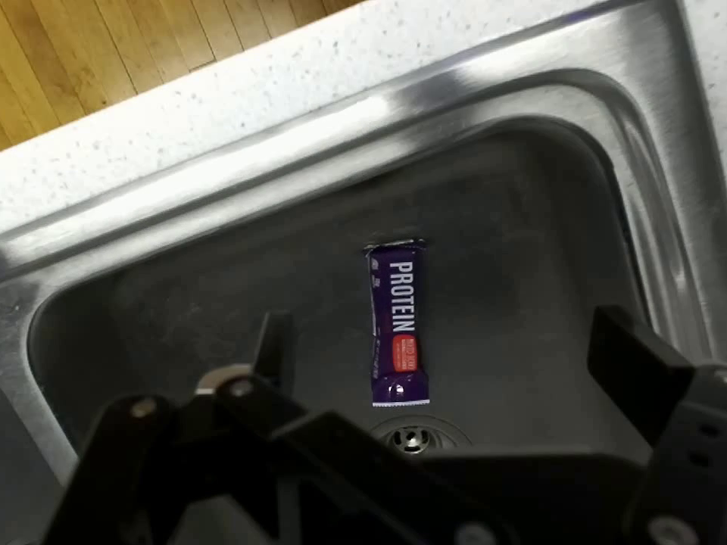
Q1. Find the sink and give the pixel. Don't guess: give "None" if it isn't shown.
A1. 499,250

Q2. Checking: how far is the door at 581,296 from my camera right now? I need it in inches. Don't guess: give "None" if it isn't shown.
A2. None

Q3. Depth to the bar at 398,326, please. I need it in inches. Don't guess: give "None" if it isn't shown.
A3. 17.3 in

